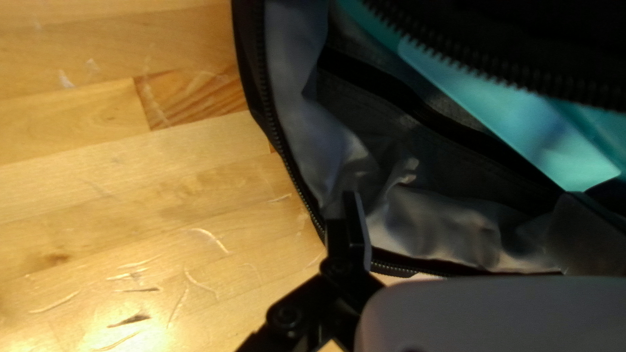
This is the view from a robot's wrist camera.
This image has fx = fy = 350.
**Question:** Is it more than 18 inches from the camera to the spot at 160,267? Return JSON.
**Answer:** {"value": false}

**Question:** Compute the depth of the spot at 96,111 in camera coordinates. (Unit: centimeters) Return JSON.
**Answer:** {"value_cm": 16.9}

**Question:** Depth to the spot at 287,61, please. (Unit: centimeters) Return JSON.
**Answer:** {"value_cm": 16.1}

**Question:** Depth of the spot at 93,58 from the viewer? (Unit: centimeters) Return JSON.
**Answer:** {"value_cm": 16.4}

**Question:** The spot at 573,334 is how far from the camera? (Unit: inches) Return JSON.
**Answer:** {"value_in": 2.7}

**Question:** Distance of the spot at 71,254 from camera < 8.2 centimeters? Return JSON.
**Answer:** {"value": false}

